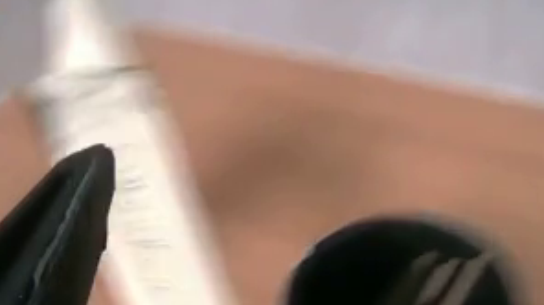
<question>For this image, determine the depth of the spot at pixel (418, 33).
1) 51.1 cm
2) 84.3 cm</question>
<answer>2) 84.3 cm</answer>
<question>For this image, determine the depth of the spot at pixel (320, 43).
1) 165.8 cm
2) 491.8 cm
3) 285.5 cm
4) 96.3 cm</question>
<answer>4) 96.3 cm</answer>
<question>For this image, determine the depth of the spot at pixel (245, 298).
1) 292.2 cm
2) 137.7 cm
3) 64.9 cm
4) 619.7 cm</question>
<answer>3) 64.9 cm</answer>
<question>For this image, determine the depth of the spot at pixel (403, 206).
1) 254.4 cm
2) 134.0 cm
3) 70.6 cm</question>
<answer>3) 70.6 cm</answer>
<question>For this image, determine the depth of the spot at pixel (13, 65).
1) 41.3 cm
2) 111.5 cm
3) 67.8 cm</question>
<answer>2) 111.5 cm</answer>
